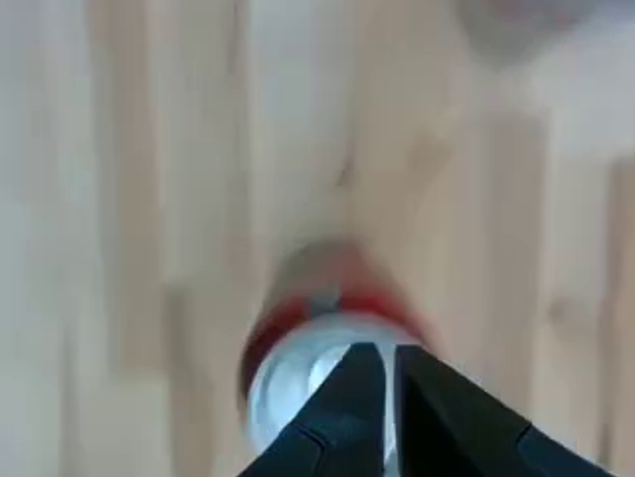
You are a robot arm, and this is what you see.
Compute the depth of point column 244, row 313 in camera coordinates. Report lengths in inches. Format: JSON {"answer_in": 12.1}
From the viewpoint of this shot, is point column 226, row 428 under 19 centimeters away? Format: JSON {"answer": false}
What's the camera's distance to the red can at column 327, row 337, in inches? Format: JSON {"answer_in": 7.1}
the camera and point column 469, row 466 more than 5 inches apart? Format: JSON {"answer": false}
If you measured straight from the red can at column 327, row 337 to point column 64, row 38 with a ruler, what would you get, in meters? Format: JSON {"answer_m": 0.196}
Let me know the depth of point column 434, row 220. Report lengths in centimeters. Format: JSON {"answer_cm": 29.8}
